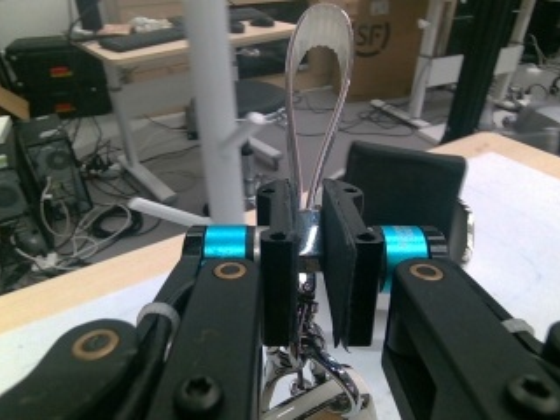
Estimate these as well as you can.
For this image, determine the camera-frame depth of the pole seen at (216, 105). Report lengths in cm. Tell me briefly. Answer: The depth is 19 cm.
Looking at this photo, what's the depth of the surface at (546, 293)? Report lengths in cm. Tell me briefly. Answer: Approximately 36 cm.
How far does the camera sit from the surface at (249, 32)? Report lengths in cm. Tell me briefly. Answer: The depth is 148 cm.
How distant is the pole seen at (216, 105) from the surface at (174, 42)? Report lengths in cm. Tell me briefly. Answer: Just about 136 cm.
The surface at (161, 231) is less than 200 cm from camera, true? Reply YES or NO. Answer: YES
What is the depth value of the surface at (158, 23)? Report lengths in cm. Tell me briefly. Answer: Roughly 150 cm from the viewpoint.
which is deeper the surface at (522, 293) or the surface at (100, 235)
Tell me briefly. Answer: That would be the surface at (100, 235).
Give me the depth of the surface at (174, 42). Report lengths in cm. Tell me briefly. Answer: Around 138 cm.
